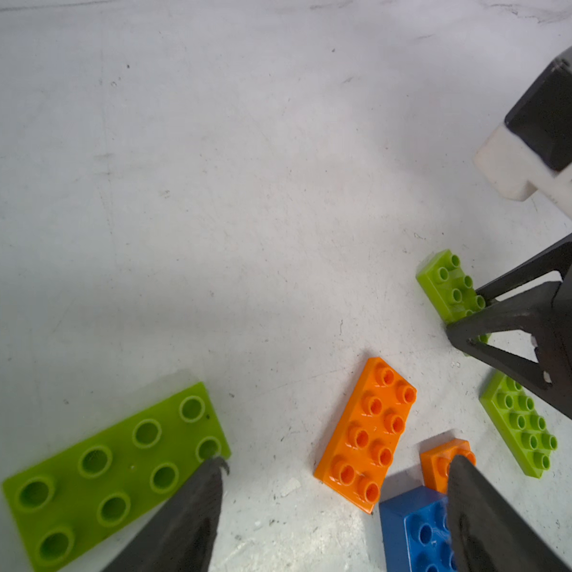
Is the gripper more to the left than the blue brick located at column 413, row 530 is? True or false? True
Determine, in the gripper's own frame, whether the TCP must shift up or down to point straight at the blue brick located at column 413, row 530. For pointing at the blue brick located at column 413, row 530, the required vertical shift in the tool frame is down.
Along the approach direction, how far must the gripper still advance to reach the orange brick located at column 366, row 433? The forward offset of the orange brick located at column 366, row 433 from the gripper's fingertips along the gripper's pointing direction is 4.6 cm.
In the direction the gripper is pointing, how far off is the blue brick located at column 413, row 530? The blue brick located at column 413, row 530 lies ahead of the gripper tips, along the gripper axis, by 2.2 cm.
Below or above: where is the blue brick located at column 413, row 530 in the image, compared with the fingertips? In the image, the blue brick located at column 413, row 530 is below the fingertips.
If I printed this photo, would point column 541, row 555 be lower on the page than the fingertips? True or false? True.
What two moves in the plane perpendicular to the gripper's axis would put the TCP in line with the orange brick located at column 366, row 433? The sideways and vertical offset from the gripper's axis to the orange brick located at column 366, row 433 is 2.3 cm right and 4.1 cm down.
